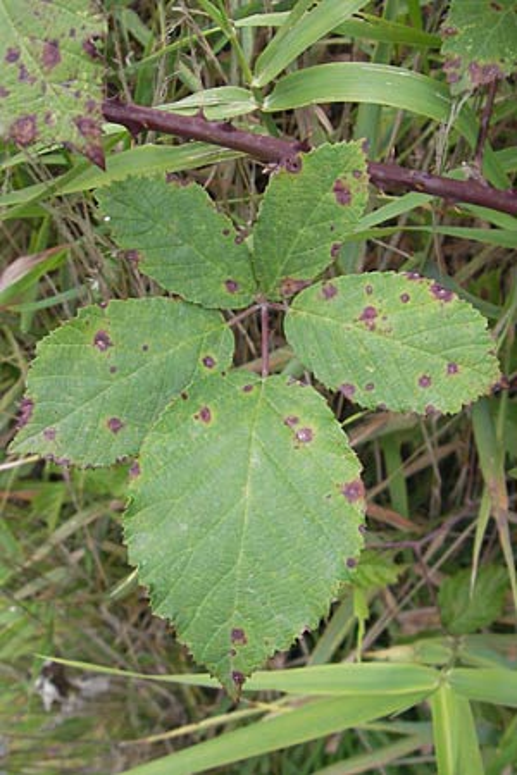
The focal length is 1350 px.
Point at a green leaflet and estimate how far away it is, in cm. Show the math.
Location: (245, 517)
Endpoints: (228, 689), (259, 379)
Size in the image = √((259 − 228)² + (689 − 379)²) = 312 px
Physical size ≈ 7.3 cm
Depth = focal length × physical size / size in the image = 1350 × 7.3 / 312 = 31.6 cm
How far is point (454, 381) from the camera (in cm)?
32.1
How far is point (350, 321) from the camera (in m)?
0.33
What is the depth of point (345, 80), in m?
0.37
